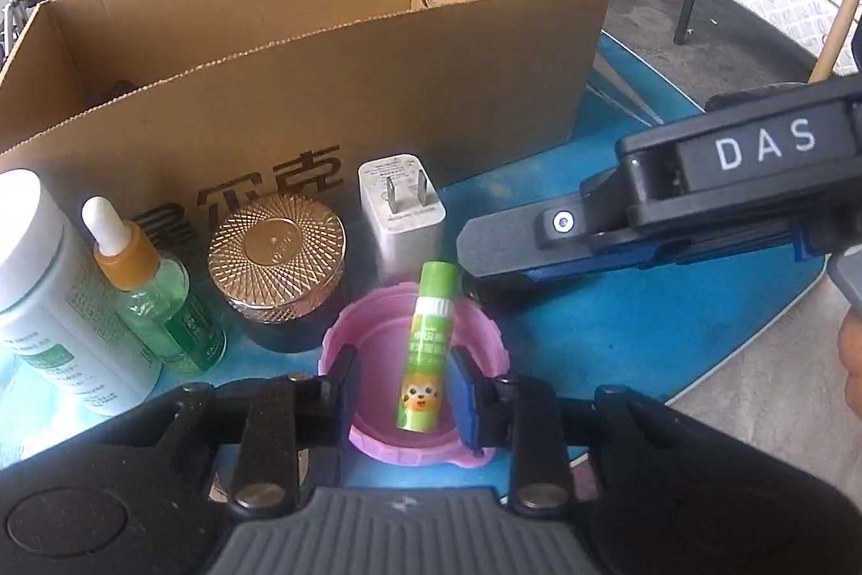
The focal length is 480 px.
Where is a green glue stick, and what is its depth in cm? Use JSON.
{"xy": [424, 413], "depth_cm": 14.2}
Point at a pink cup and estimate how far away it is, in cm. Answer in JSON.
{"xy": [374, 323], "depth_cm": 18.7}
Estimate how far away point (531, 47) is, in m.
0.214
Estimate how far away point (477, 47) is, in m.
0.199
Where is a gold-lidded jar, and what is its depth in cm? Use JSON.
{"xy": [275, 254], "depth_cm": 18.3}
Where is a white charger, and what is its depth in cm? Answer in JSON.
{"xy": [403, 210], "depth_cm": 19.3}
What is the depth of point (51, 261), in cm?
12.5
